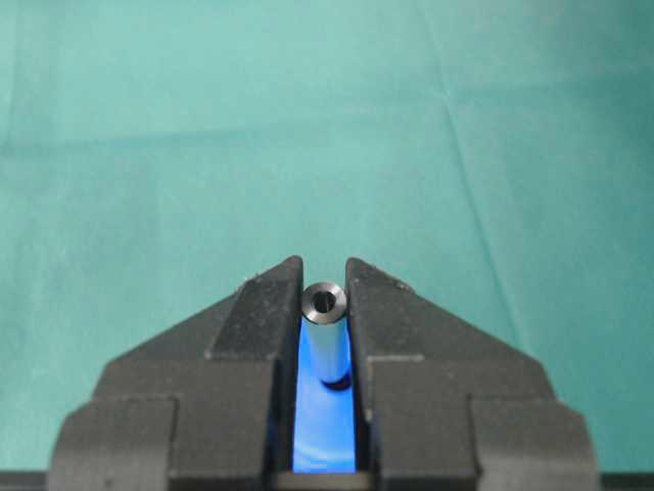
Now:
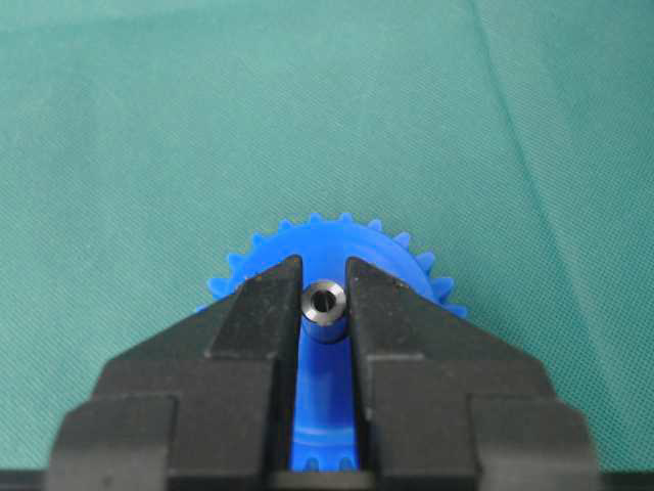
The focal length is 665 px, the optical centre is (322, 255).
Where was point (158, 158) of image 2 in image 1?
[206, 246]
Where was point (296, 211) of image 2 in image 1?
hidden
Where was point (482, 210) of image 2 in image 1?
[456, 292]
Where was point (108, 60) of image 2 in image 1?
[167, 167]
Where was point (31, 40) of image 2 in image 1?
[106, 149]
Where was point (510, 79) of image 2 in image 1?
[480, 189]
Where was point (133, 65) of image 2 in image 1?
[186, 172]
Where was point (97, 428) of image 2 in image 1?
on the gripper
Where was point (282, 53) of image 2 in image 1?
[303, 165]
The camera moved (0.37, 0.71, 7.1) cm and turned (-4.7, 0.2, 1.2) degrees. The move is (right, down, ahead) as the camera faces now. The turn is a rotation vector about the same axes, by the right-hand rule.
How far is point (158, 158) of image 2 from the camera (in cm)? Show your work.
Match in image 1: (206, 246)
Lens distortion: small
Corrected for the turn = (206, 246) rotated by (4.7, -0.2, -1.2) degrees = (202, 194)
Disparity in x = 202 - 158 = 44 px
Pixels from centre = 202 - 322 = -120 px
Depth = (focal length * move right - pixels from centre * move ahead) / disparity = (665 * 0.37 - (-120) * 7.1) / 44 = (246.05 - (-852)) / 44 = 1098.05 / 44 = 25.0 cm
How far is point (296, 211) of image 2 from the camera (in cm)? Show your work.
Match in image 1: hidden, so can't triangulate
Estimated depth ~ 23.8 cm
